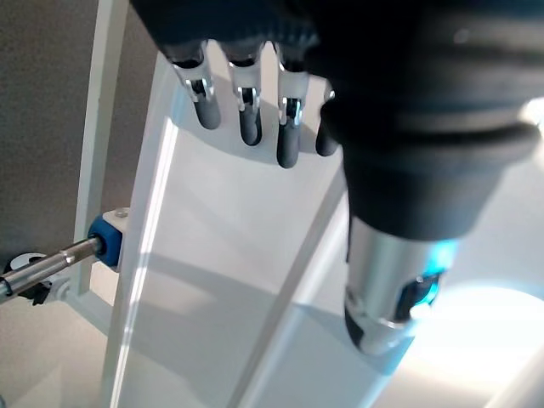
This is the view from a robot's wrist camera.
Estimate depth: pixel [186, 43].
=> 3.2 inches or so.
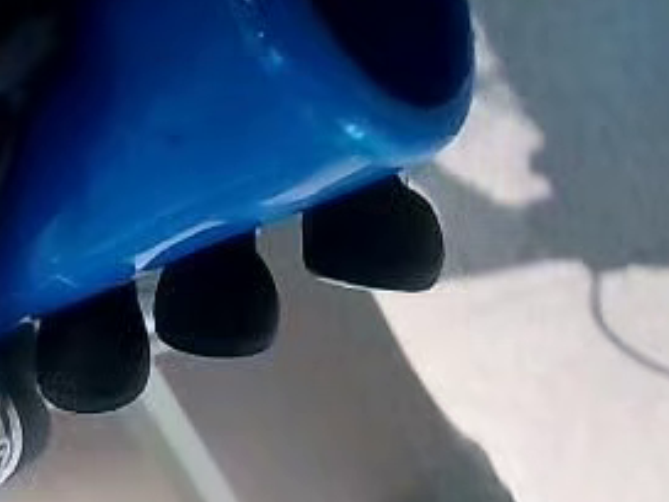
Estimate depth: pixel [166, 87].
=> 2.7 inches or so.
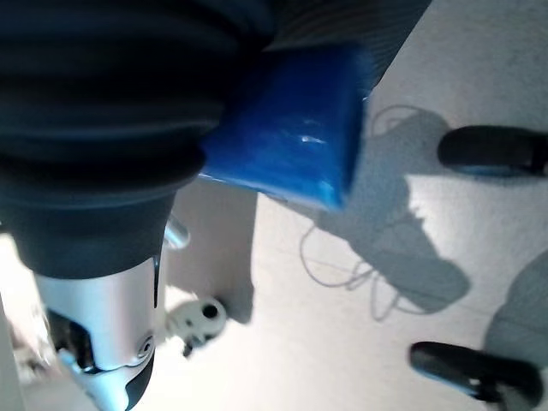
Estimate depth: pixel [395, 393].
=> 21.1 inches or so.
